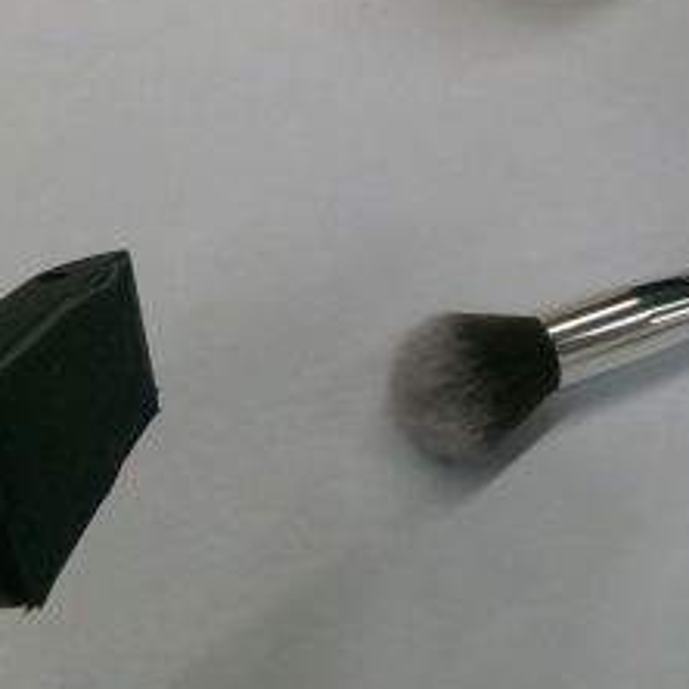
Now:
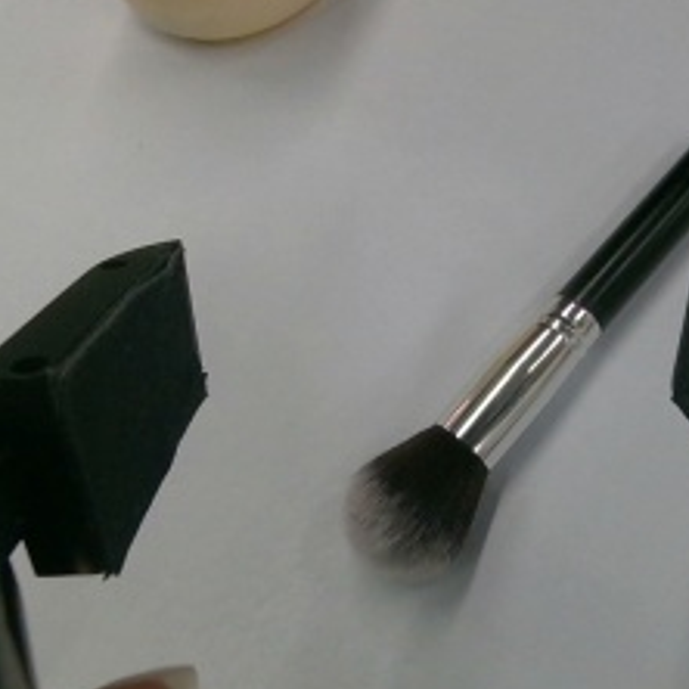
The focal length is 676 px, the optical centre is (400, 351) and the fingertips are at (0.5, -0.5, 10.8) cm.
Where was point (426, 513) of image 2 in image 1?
[485, 374]
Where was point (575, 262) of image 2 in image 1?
out of view
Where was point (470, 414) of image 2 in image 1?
[566, 321]
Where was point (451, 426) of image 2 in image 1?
[545, 322]
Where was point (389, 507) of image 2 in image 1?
[452, 347]
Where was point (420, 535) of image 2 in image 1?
[468, 392]
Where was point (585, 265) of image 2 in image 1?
out of view
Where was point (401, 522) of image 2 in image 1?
[457, 367]
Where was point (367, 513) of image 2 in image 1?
[426, 345]
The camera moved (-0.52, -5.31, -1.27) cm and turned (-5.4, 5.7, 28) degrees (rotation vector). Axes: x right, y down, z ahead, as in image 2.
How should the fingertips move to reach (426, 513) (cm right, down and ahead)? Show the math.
In image 1: (485, 374)
Lens distortion: small
Corrected for the turn = (485, 374) rotated by (5.4, -5.7, -28) degrees = (406, 286)
Disparity in y = 286 - 513 = -227 px
Pixels from centre = 286 - 351 = -65 px
Depth = (focal length * move down - pixels from centre * move ahead) / disparity = (676 * (-5.31) - (-65) * (-1.27)) / (-227) = (-3589.56 - 82.55) / (-227) = -3672.11 / (-227) = 16.2 cm
Right of the camera = (x - centre x) * depth / focal length = (426 - 400) * 16.2 / 676 = 0.6 cm
Down from the camera = (y - centre y) * depth / focal length = (513 - 351) * 16.2 / 676 = 3.9 cm
Offset = (right, down, depth) - fingertips = (0.6, 3.9, 16.2) - (0.5, -0.5, 10.8) = (0.1, 4.4, 5.4) cm
Between the fingers? no
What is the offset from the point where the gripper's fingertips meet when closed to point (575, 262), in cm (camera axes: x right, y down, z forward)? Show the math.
In image 1: out of view, so can't triangulate
Estimated depth: about 20.7 cm
Right of the camera = (x - centre x) * depth / focal length = (575 - 400) * 20.7 / 676 = 5.4 cm
Down from the camera = (y - centre y) * depth / focal length = (262 - 351) * 20.7 / 676 = -2.7 cm
Offset = (right, down, depth) - fingertips = (5.4, -2.7, 20.7) - (0.5, -0.5, 10.8) = (4.9, -2.2, 9.9) cm
Between the fingers? no
